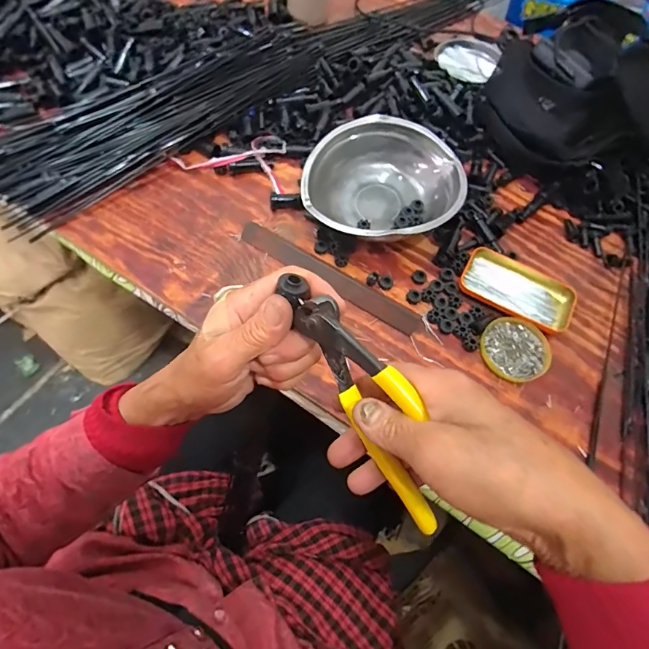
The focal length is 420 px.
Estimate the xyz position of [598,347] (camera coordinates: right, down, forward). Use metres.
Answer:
(0.355, 0.030, 0.539)

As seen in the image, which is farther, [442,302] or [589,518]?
[442,302]

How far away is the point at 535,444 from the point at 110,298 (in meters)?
1.020

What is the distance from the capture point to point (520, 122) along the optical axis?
67.2 centimetres

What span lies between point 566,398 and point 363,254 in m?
0.314

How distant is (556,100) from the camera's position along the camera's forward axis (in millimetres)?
627

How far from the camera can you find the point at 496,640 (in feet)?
2.778

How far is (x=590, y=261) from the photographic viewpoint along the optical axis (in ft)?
2.001

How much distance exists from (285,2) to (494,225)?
67.5cm

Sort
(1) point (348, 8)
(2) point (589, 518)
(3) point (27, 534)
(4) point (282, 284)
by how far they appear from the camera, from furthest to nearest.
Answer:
(1) point (348, 8) → (3) point (27, 534) → (4) point (282, 284) → (2) point (589, 518)

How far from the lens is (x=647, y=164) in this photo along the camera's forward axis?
0.635 metres

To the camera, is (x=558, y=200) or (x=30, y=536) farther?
(x=558, y=200)

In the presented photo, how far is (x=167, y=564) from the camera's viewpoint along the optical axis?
0.474m

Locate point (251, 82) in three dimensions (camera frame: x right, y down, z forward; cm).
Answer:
(-12.0, -39.6, 68.2)

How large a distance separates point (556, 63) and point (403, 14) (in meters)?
0.444

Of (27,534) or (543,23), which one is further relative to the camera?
(543,23)

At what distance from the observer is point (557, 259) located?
2.009 ft

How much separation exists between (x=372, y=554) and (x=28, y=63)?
95.7cm

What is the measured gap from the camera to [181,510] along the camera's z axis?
545 millimetres

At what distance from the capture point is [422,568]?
1.073 m

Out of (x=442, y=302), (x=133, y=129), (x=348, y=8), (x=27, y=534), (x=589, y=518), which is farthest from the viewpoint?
(x=348, y=8)

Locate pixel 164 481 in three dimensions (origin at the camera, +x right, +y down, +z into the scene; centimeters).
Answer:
(-22.1, 21.7, 57.4)

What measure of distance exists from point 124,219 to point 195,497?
15.75 inches
